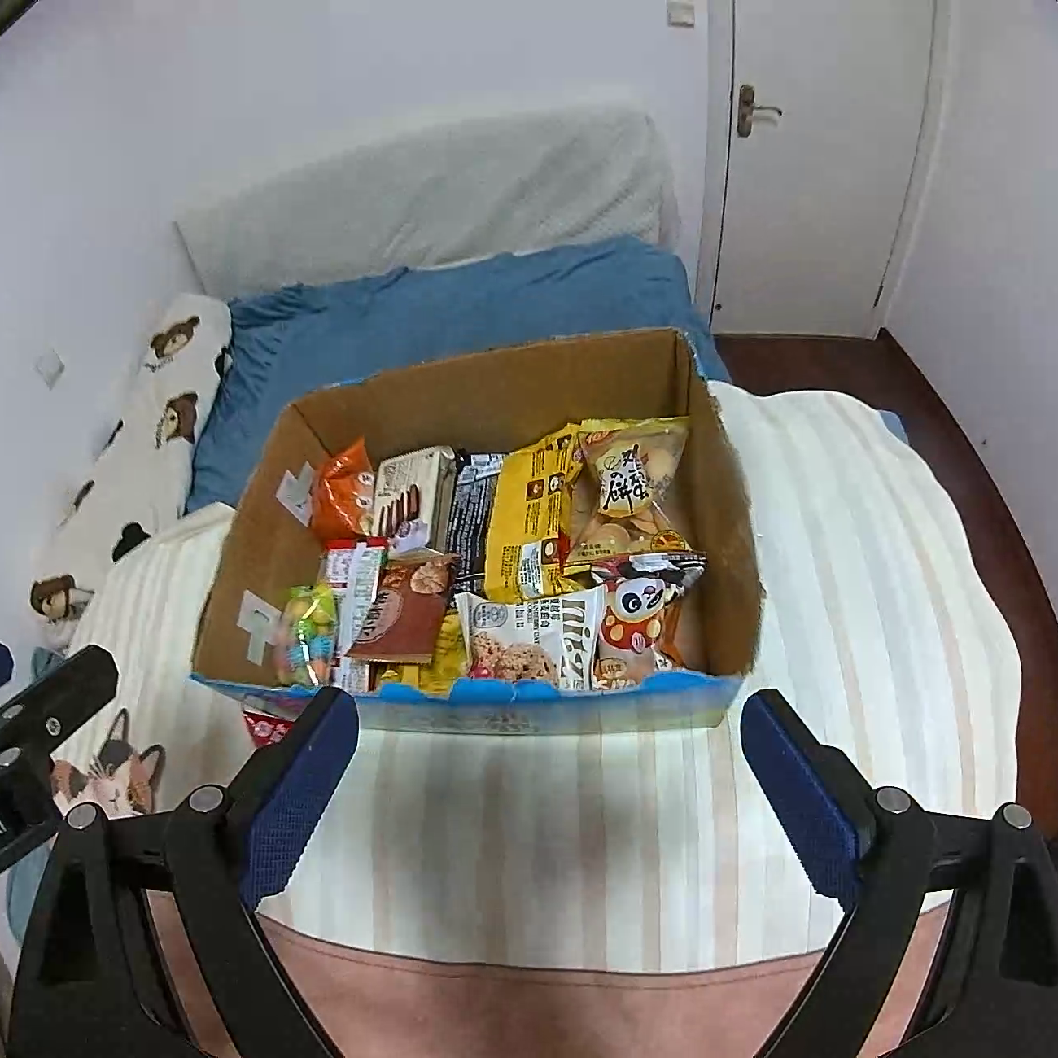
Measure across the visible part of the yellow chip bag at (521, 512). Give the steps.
True span ~ 6.8 cm
Edges: (492, 512), (570, 513)
Apparent span = sqrt((570 - 492)**2 + (513 - 512)**2) = 78 px
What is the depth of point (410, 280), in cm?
120.5
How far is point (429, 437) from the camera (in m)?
0.475
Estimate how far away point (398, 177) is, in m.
1.025
